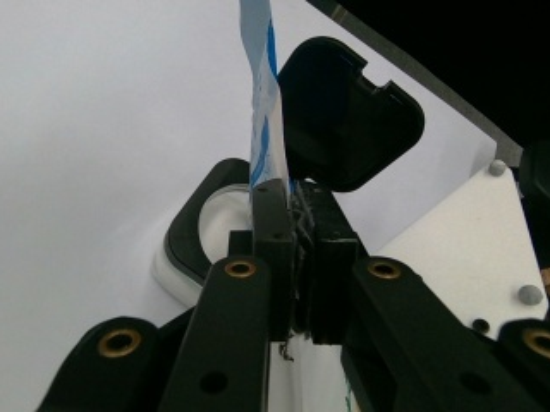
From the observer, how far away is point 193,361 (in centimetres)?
5.2

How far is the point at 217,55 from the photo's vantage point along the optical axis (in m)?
0.347

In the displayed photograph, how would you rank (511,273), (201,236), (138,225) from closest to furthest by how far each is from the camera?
(511,273), (201,236), (138,225)

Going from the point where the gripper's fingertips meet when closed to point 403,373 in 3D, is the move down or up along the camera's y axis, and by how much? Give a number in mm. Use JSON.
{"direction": "down", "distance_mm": 18}

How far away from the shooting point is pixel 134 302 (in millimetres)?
241

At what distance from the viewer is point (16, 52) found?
269 millimetres

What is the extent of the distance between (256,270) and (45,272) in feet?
0.688

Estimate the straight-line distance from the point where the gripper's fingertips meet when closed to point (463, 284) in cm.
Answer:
5.7

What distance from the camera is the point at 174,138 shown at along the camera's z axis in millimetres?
298

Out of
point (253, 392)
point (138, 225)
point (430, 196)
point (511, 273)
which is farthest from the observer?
point (430, 196)

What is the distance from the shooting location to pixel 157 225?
26.6 cm

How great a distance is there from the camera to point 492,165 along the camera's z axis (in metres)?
0.140

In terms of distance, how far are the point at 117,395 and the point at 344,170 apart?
18.1 cm

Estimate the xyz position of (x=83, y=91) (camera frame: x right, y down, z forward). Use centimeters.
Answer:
(-15.0, -8.9, 28.0)

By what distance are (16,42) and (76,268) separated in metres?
0.186

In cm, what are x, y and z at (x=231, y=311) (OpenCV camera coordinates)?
(-0.8, 1.8, 6.2)

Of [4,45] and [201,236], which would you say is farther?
[4,45]

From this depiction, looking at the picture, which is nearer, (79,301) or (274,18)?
(79,301)

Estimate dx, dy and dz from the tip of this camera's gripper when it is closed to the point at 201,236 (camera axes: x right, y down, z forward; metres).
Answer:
(-0.042, 0.009, 0.082)

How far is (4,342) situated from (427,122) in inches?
17.41

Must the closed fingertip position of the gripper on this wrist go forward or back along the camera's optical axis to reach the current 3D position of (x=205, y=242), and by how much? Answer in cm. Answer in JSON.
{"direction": "forward", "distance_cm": 8.2}

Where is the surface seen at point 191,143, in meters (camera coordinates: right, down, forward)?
(-0.069, -0.052, 0.303)

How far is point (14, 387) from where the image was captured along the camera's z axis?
0.199 m

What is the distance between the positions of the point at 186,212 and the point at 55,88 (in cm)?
17.1

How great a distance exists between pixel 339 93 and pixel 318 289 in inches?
4.92

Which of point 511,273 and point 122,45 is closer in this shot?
point 511,273

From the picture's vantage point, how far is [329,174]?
21.8cm
